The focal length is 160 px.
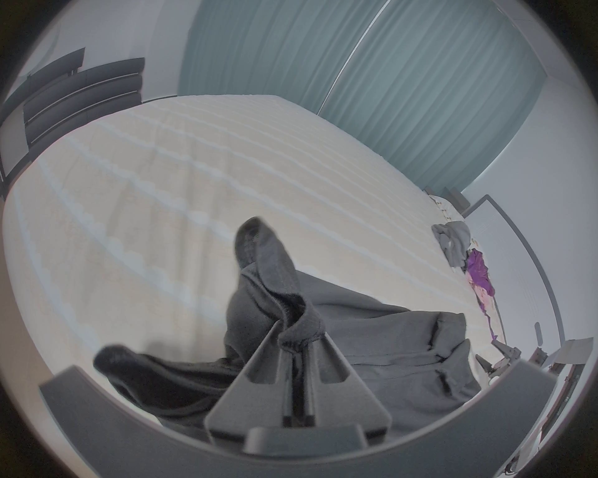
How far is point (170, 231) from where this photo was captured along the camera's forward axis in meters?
0.133

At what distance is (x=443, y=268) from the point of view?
1.263 feet

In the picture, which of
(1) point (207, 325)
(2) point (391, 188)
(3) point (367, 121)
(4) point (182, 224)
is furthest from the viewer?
(3) point (367, 121)

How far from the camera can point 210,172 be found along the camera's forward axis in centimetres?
20.0

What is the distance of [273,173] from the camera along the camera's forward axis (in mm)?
261

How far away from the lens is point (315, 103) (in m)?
1.135

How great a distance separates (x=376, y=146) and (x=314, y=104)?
673mm

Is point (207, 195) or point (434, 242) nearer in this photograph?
point (207, 195)

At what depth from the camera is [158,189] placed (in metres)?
0.148

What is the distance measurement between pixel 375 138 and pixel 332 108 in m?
0.462

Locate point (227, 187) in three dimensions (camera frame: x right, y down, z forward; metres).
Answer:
(-0.094, -0.069, 0.198)

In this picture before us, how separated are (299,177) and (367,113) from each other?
1.390 meters

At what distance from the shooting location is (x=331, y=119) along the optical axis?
3.959 feet

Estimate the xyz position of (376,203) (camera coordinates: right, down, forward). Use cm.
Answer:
(20.1, -9.1, 38.7)

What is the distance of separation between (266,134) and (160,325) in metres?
0.418

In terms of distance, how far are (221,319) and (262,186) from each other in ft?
0.601

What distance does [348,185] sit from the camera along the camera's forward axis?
0.373 metres

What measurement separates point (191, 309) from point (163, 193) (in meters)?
0.137

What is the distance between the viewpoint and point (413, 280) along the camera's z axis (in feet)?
0.878

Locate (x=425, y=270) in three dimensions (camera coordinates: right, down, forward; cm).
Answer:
(30.3, 7.6, 31.8)

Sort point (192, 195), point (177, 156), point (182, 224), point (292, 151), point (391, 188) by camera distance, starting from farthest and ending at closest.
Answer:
point (391, 188) > point (292, 151) > point (177, 156) > point (192, 195) > point (182, 224)

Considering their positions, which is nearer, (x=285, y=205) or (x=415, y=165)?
(x=285, y=205)

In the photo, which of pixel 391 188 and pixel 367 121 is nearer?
pixel 391 188
